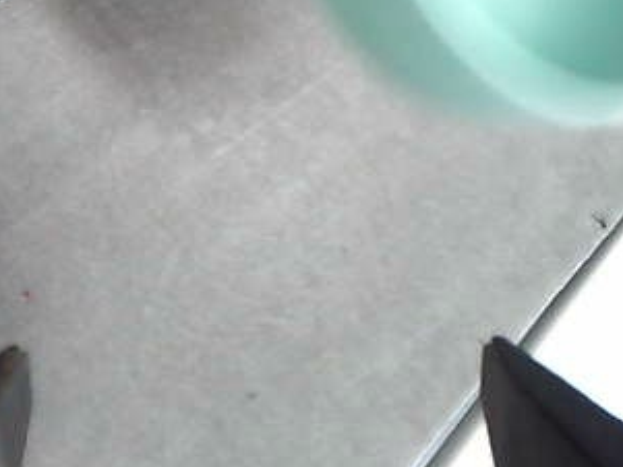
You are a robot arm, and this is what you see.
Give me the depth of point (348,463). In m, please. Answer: 0.371
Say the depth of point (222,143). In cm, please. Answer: 39.2
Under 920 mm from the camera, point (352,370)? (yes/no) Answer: yes
